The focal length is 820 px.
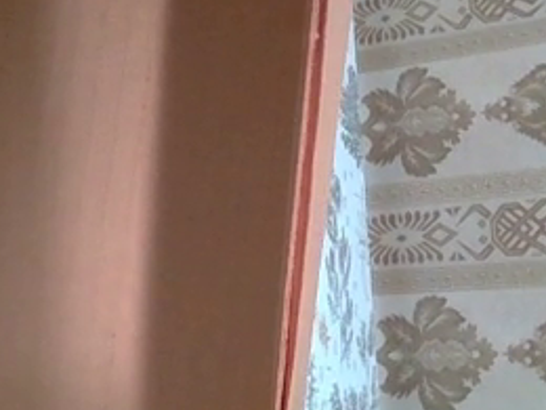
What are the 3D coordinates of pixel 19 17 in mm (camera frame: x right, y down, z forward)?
(-40, -30, 127)

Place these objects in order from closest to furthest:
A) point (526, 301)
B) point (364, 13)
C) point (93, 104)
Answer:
1. point (93, 104)
2. point (526, 301)
3. point (364, 13)

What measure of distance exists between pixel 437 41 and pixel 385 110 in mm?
54

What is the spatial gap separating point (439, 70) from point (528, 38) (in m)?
0.055

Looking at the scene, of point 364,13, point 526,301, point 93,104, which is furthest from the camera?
point 364,13

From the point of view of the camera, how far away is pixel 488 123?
1.615 ft

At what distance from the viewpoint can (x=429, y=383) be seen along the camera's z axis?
0.494 metres

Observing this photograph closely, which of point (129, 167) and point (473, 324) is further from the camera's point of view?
point (473, 324)

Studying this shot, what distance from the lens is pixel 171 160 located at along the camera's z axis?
4.96 inches

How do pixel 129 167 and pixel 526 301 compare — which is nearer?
pixel 129 167

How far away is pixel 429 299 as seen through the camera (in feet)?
1.633

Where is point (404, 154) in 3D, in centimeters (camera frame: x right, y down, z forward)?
(8.2, -3.2, 51.2)

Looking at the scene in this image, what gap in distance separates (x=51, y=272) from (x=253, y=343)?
0.033 m

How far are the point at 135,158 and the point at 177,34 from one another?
0.066 feet

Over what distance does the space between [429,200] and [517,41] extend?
0.109 m

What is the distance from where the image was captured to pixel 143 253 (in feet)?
0.417

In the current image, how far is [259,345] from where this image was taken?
12.4 cm

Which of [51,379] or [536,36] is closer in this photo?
[51,379]

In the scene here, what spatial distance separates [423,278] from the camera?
0.500 meters

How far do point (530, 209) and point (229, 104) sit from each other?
0.385m

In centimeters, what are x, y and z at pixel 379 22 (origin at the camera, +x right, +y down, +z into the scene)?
(6.8, -11.8, 52.7)

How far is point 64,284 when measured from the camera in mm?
128

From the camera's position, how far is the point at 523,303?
47.5 cm
